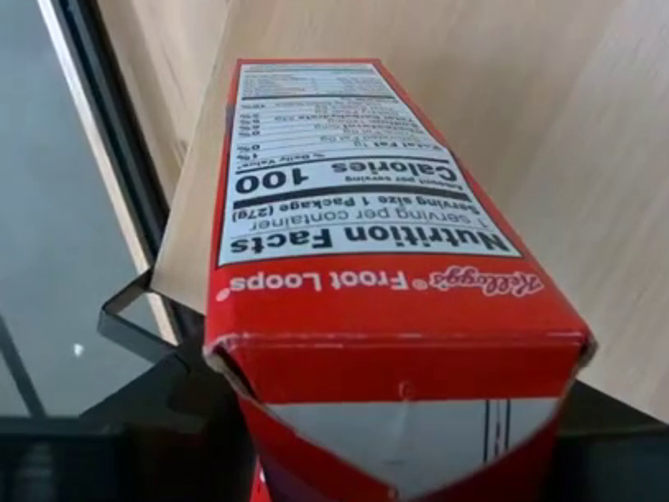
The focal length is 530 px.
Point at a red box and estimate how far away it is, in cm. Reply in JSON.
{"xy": [400, 341], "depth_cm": 5.7}
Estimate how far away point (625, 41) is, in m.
0.145
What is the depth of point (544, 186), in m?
0.164
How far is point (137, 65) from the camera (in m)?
0.349
